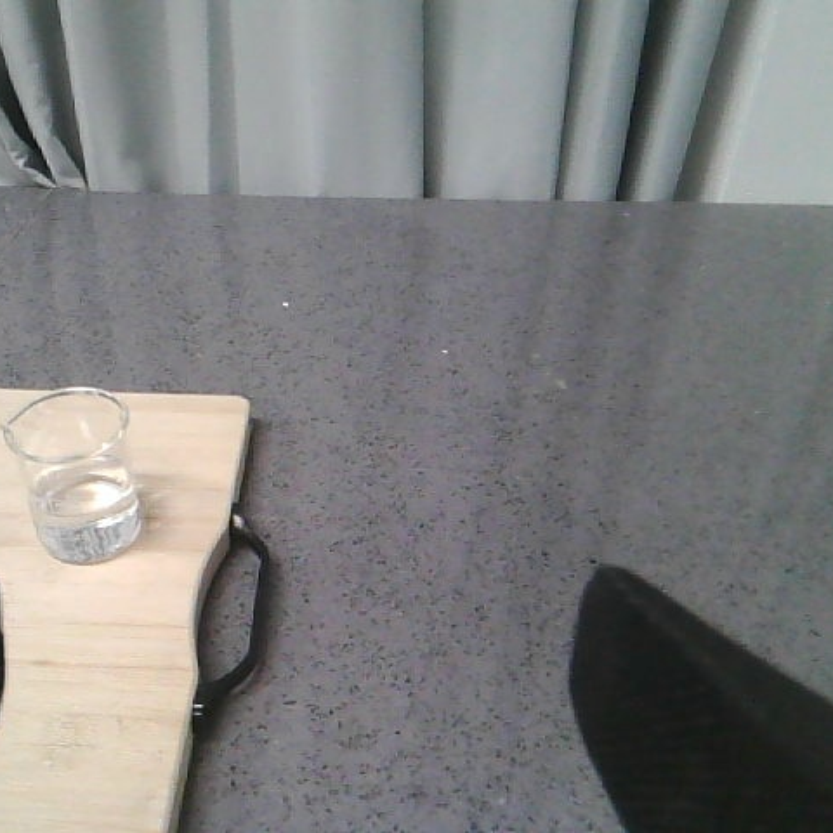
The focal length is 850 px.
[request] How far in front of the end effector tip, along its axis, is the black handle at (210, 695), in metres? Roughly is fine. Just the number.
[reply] 0.15
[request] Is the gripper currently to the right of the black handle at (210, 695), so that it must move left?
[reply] yes
